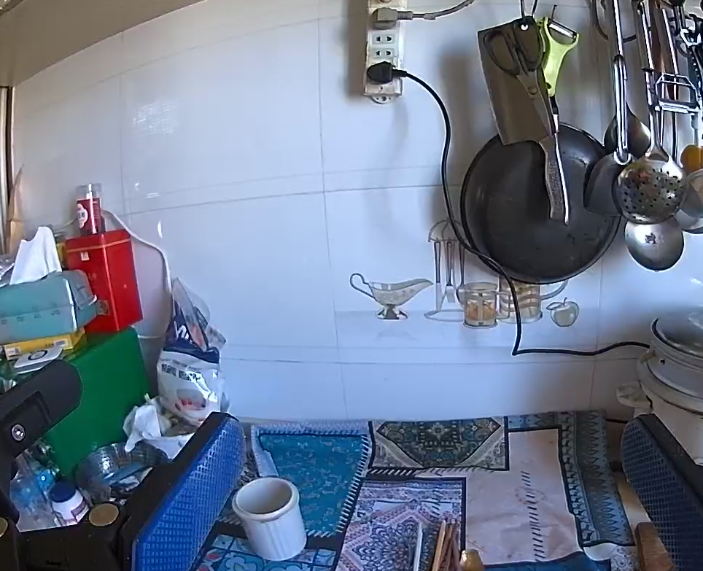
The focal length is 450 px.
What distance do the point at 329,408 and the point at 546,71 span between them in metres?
0.66

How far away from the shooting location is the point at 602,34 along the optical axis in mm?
527

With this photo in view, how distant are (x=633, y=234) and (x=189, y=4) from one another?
0.85 metres

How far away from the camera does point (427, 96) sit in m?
0.64

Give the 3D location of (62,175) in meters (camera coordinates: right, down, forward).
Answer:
(-0.672, -0.246, 0.855)

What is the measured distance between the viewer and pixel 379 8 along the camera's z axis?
22.74 inches

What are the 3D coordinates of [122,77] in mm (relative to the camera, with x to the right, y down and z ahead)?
(-481, -412, 761)

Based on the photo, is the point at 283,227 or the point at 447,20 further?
the point at 283,227

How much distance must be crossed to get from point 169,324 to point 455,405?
0.53m

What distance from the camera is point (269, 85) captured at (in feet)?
2.28

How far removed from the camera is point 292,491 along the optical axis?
55.5cm

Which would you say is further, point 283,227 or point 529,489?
point 283,227

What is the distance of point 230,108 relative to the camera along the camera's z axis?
2.363 feet

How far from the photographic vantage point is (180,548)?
76mm

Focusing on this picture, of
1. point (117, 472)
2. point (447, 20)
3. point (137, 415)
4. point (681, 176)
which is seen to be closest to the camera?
point (681, 176)

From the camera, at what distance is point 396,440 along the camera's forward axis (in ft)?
2.52

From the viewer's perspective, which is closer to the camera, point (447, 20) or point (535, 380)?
point (447, 20)

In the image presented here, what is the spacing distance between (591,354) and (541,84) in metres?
0.44

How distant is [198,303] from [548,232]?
586 millimetres

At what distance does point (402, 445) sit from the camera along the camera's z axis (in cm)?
76.4

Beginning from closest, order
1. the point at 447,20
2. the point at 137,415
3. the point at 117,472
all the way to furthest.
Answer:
the point at 447,20 → the point at 117,472 → the point at 137,415

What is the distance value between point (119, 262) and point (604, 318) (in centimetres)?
88.5

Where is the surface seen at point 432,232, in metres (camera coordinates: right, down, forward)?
(0.124, -0.083, 0.686)
